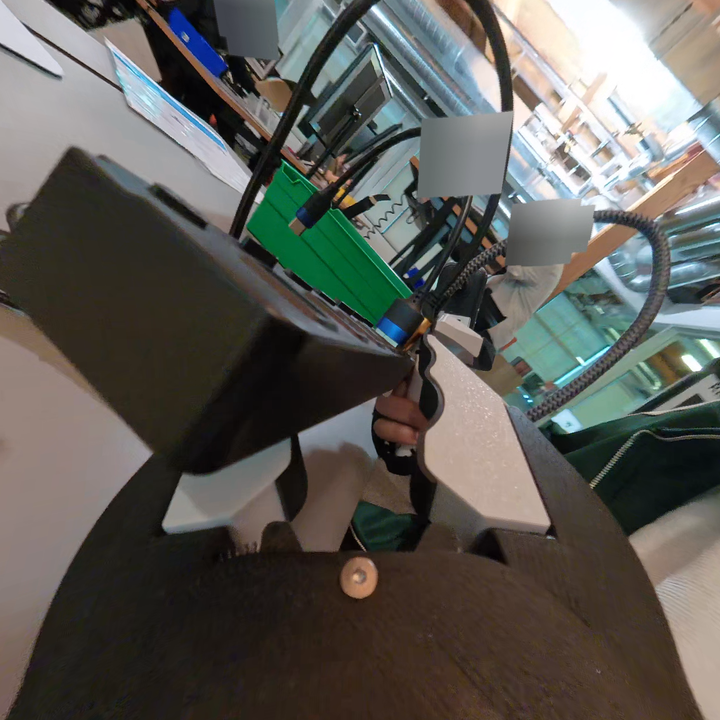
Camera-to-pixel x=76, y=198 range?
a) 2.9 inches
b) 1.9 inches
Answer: b
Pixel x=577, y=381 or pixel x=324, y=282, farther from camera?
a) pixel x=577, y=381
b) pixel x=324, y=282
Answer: b
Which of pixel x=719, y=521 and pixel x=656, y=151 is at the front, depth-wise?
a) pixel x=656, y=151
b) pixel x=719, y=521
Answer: b
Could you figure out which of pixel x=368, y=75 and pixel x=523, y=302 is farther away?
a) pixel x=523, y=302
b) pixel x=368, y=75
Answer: a
